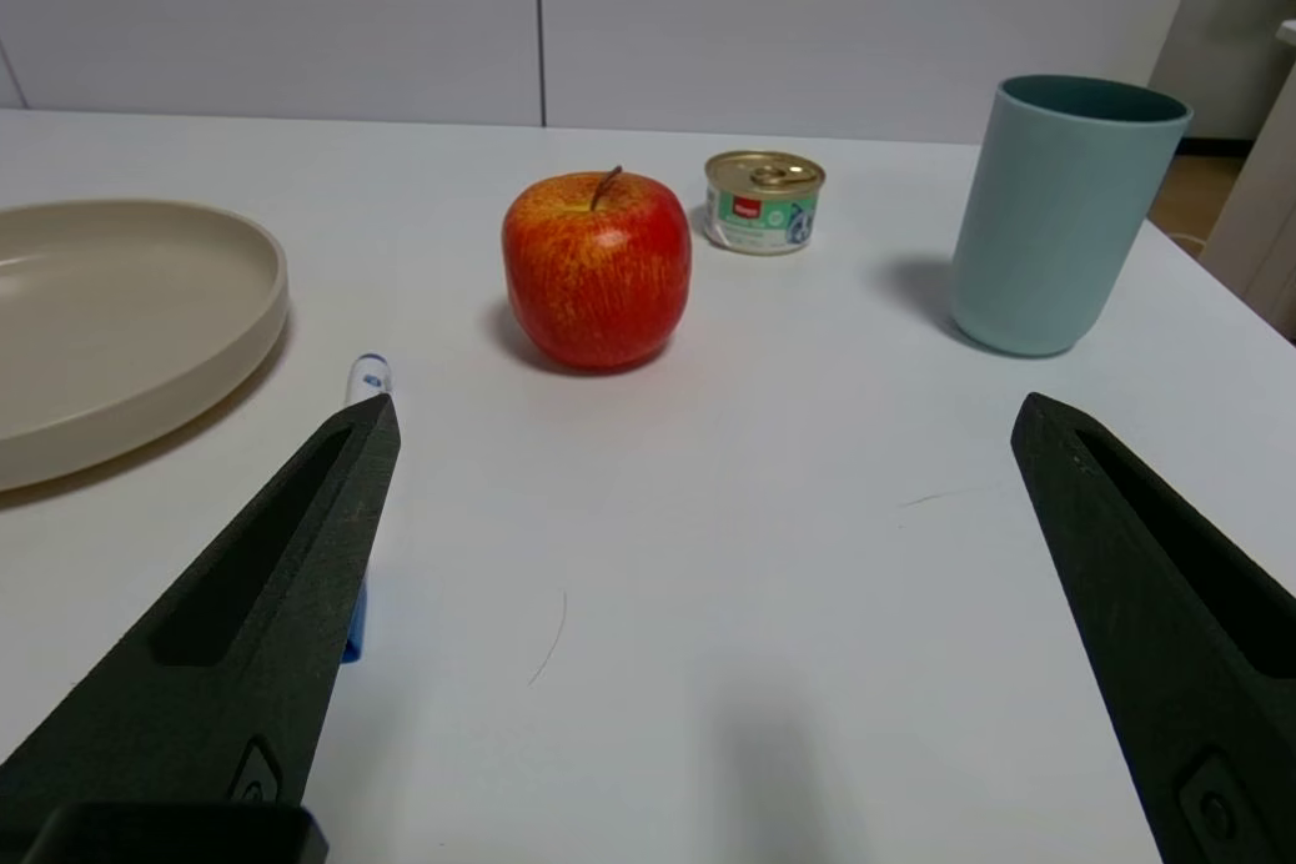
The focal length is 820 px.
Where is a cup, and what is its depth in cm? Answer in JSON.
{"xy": [1084, 132], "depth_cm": 29.7}
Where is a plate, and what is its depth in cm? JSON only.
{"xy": [46, 328], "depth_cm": 35.3}
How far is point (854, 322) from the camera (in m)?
0.390
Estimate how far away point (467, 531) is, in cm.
27.0
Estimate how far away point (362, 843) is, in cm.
18.8
